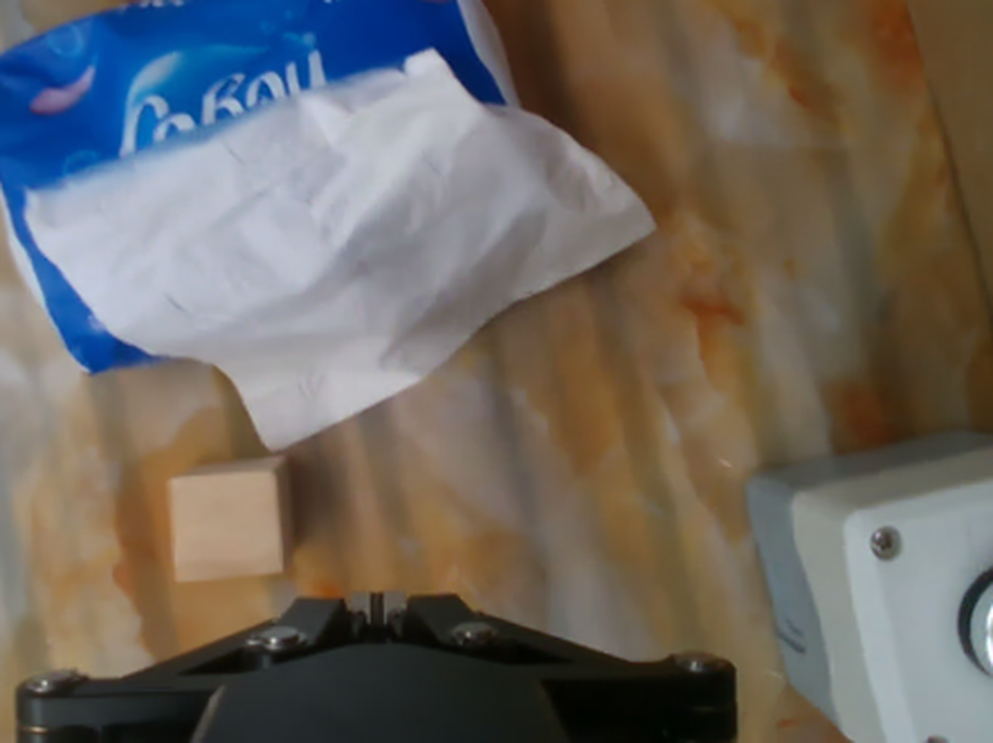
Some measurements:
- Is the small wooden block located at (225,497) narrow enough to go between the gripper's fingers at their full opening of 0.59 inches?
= no
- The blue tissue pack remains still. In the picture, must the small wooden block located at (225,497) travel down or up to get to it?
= up
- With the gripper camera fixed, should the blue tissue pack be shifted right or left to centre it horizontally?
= right
